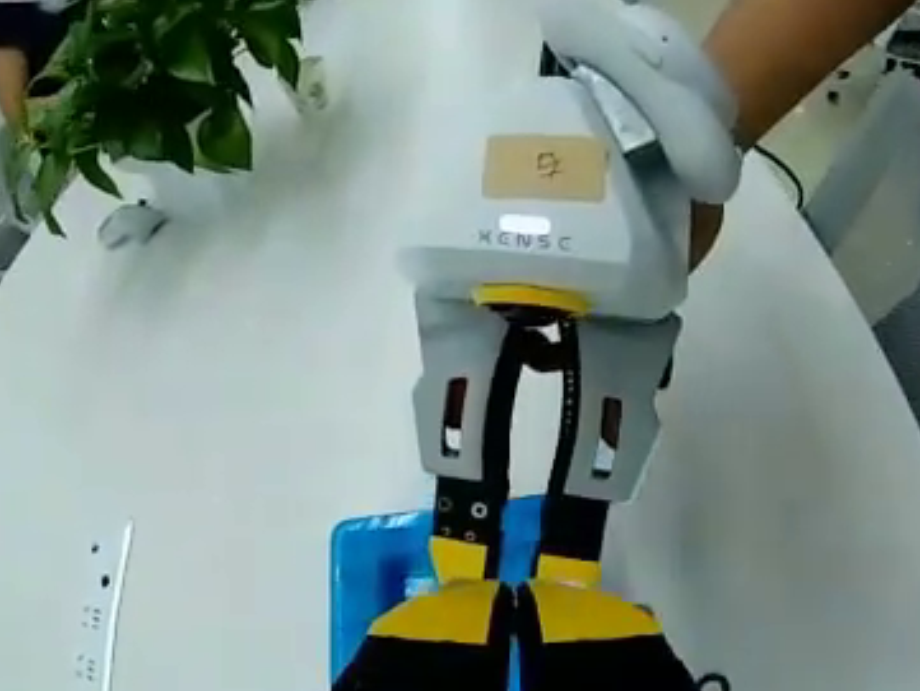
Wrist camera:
Starting at the tan sticker in the picture, would you move down or up to reach the blue container at (378, 552)?

down

Toward which side of the frame must the tan sticker be moved to get to the blue container at (378, 552)? Say left or right.

left

Which way does the blue container at (378, 552) need to move relative to the camera to reach the tan sticker, farther or closer?

closer

